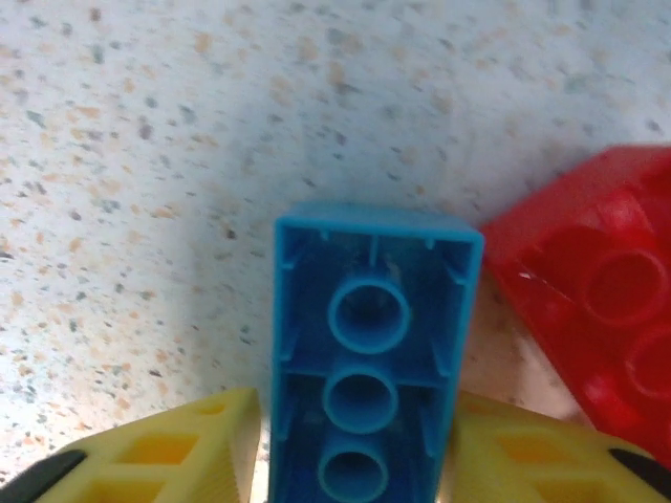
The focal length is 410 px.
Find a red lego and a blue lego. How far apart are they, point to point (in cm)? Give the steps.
Red lego: pixel (598, 304), depth: about 6.4 cm
Blue lego: pixel (365, 346), depth: about 6.9 cm
Gap across the image: about 3.7 cm
Depth gap = 6.9 - 6.4 = 0.5 cm
Total distance = sqrt(gap across the image^2 + depth gap^2) = sqrt(3.7^2 + 0.5^2) = 3.7 cm
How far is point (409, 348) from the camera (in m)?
0.08
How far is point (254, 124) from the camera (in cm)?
8.2
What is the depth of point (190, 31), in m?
0.08
